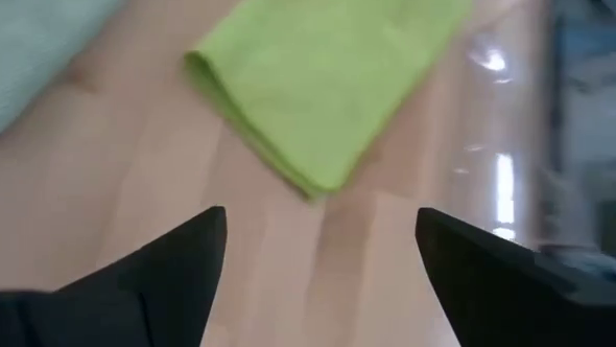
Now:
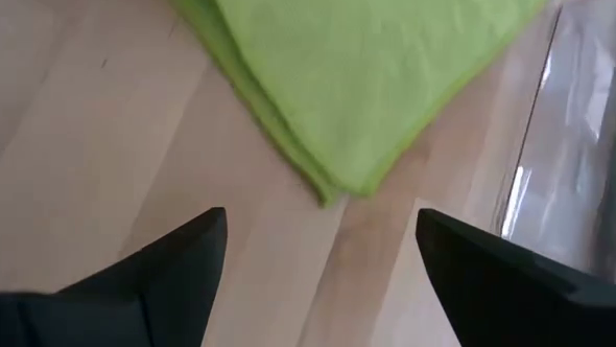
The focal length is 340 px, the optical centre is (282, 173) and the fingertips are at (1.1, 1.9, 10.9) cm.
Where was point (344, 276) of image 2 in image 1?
[329, 253]
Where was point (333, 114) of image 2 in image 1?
[307, 141]
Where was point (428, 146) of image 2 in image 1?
[379, 152]
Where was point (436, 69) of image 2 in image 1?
[375, 99]
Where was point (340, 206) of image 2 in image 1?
[322, 201]
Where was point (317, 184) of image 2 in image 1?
[303, 189]
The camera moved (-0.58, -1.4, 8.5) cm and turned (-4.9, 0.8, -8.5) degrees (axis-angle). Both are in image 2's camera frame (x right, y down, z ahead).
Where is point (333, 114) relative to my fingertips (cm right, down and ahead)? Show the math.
Same point in image 1: (307, 141)
Lens distortion: small
Corrected for the turn = (307, 141) rotated by (4.9, -0.8, 8.5) degrees = (309, 115)
Disparity in x = 309 - 333 = -24 px
Pixels from centre = 309 - 282 = 27 px
Depth = (focal length * move right - pixels from centre * move ahead) / disparity = (340 * (-0.58) - 27 * 8.5) / (-24) = (-197.2 - 229.5) / (-24) = -426.7 / (-24) = 17.8 cm
Right of the camera = (x - centre x) * depth / focal length = (333 - 282) * 17.8 / 340 = 2.7 cm
Down from the camera = (y - centre y) * depth / focal length = (114 - 173) * 17.8 / 340 = -3.1 cm
Offset = (right, down, depth) - fingertips = (2.7, -3.1, 17.8) - (1.1, 1.9, 10.9) = (1.6, -5.0, 6.9) cm
If I closed now, would that point be between the fingertips? no
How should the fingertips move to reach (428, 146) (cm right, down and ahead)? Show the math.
Same point in image 1: (379, 152)
Lens distortion: small
Corrected for the turn = (379, 152) rotated by (4.9, -0.8, 8.5) degrees = (379, 137)
Disparity in x = 379 - 428 = -49 px
Pixels from centre = 379 - 282 = 97 px
Depth = (focal length * move right - pixels from centre * move ahead) / disparity = (340 * (-0.58) - 97 * 8.5) / (-49) = (-197.2 - 824.5) / (-49) = -1021.7 / (-49) = 20.9 cm
Right of the camera = (x - centre x) * depth / focal length = (428 - 282) * 20.9 / 340 = 9.0 cm
Down from the camera = (y - centre y) * depth / focal length = (146 - 173) * 20.9 / 340 = -1.7 cm
Offset = (right, down, depth) - fingertips = (9.0, -1.7, 20.9) - (1.1, 1.9, 10.9) = (7.9, -3.6, 10.0) cm
If I closed now, would that point be between the fingertips? no
